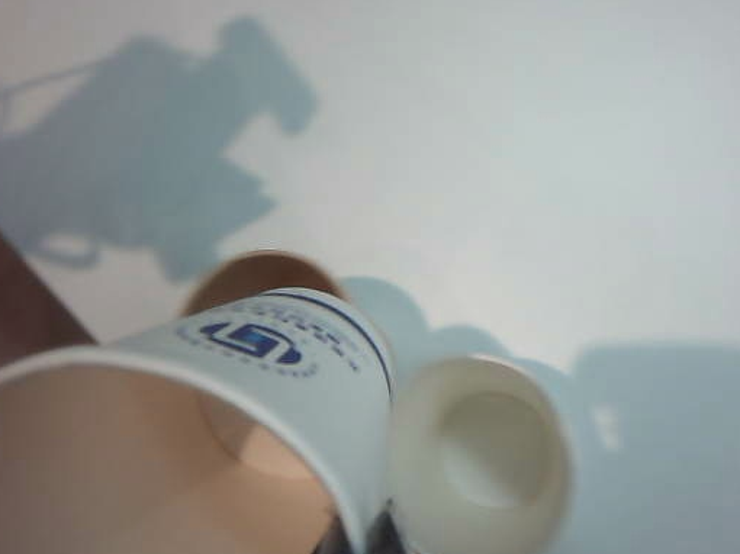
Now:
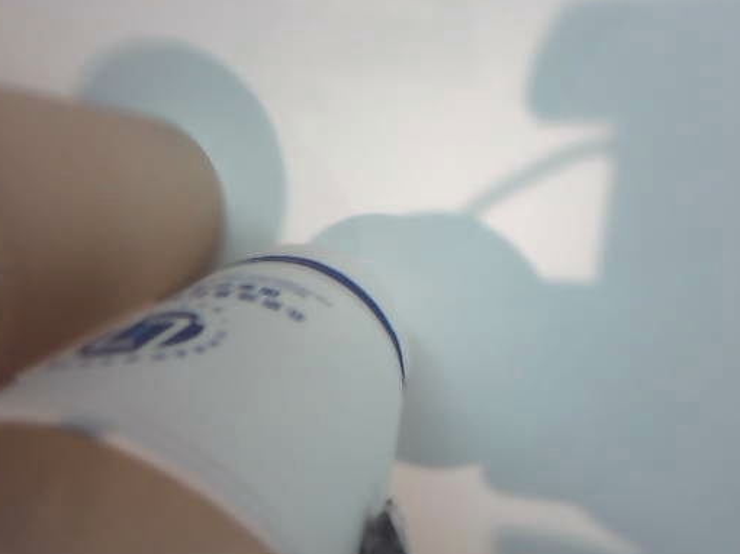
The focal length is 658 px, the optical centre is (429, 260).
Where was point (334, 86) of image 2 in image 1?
[465, 307]
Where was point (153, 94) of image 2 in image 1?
[354, 300]
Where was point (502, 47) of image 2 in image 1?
[562, 299]
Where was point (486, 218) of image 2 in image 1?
[546, 391]
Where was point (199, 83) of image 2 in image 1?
[385, 297]
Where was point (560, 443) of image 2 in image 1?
[583, 542]
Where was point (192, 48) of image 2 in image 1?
[384, 278]
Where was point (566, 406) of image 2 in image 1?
[588, 517]
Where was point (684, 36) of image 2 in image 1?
[656, 306]
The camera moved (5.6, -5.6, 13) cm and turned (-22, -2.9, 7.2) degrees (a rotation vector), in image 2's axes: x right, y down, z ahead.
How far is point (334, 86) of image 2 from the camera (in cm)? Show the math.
Match in image 1: (465, 307)
Lens distortion: small
Corrected for the turn = (465, 307) rotated by (22, 2.9, -7.2) degrees = (491, 40)
Disparity in x = 491 - 334 = 157 px
Pixels from centre = 491 - 429 = 62 px
Depth = (focal length · move right - pixels from centre · move ahead) / disparity = (658 · 5.6 - 62 · 13) / 157 = (3684.8 - 806) / 157 = 2878.8 / 157 = 18.3 cm
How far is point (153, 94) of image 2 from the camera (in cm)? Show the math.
Match in image 1: (354, 300)
Lens distortion: small
Corrected for the turn = (354, 300) rotated by (22, 2.9, -7.2) degrees = (374, 48)
Disparity in x = 374 - 153 = 221 px
Pixels from centre = 374 - 429 = -55 px
Depth = (focal length · move right - pixels from centre · move ahead) / disparity = (658 · 5.6 - (-55) · 13) / 221 = (3684.8 - (-715)) / 221 = 4399.8 / 221 = 19.9 cm
